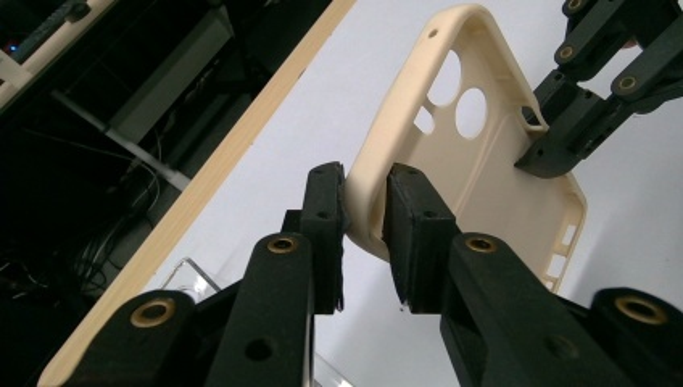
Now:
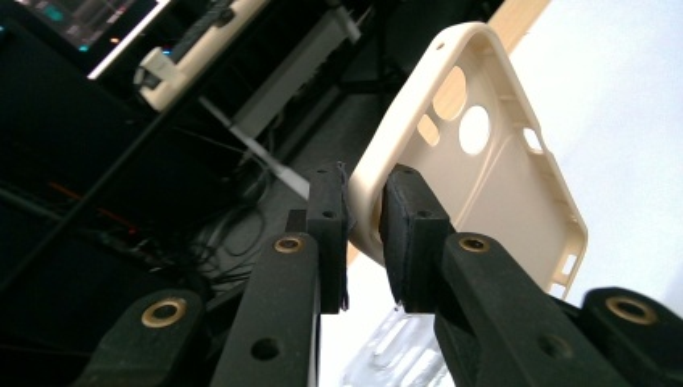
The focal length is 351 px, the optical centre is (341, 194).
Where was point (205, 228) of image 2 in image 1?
[89, 243]
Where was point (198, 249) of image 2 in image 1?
[82, 266]
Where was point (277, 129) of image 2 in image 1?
[168, 133]
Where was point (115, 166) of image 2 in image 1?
out of view
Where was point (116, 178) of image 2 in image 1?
out of view
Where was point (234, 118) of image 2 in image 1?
[110, 121]
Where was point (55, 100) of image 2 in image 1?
out of view
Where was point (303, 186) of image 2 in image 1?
[194, 189]
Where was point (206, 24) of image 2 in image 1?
[59, 19]
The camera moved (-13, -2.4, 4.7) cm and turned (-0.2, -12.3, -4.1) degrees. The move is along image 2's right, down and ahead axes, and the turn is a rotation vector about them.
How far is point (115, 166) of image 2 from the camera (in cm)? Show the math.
In image 1: out of view, so can't triangulate
Estimated depth ≈ 86.7 cm
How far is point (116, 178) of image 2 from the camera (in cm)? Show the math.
In image 1: out of view, so can't triangulate
Estimated depth ≈ 87.1 cm
